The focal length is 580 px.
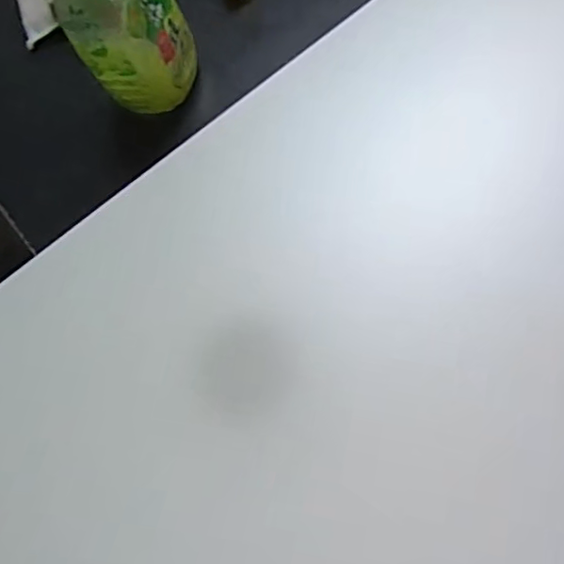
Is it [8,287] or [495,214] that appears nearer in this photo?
[8,287]

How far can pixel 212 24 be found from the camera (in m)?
0.57

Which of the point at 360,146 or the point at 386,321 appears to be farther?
the point at 386,321

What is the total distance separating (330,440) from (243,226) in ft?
0.85

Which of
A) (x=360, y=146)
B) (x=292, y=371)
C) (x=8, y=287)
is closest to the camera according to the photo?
(x=8, y=287)

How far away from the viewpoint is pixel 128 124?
521 mm

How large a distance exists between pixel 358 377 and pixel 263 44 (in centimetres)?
37.1

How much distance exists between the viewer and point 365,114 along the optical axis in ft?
1.90

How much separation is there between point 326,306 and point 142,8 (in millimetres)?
349

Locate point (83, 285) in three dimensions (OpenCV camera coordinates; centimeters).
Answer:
(-17.6, 0.2, 54.2)

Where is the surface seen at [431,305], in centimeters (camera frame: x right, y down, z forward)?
(17.2, 2.7, 65.6)

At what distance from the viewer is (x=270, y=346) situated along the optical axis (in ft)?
2.12

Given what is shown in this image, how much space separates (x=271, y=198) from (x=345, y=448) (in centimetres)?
29.0

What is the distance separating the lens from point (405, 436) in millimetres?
654

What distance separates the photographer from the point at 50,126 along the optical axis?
0.53m

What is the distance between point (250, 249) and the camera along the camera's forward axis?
60.1 centimetres

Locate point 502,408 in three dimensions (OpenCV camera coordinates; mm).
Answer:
(246, 141, 640)

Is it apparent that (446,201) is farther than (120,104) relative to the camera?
Yes

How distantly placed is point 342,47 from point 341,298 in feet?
0.88

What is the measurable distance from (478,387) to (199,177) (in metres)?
0.39

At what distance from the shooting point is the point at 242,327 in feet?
2.09

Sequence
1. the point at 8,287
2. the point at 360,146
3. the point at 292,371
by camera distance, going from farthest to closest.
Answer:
the point at 292,371
the point at 360,146
the point at 8,287

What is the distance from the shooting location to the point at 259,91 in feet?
1.67
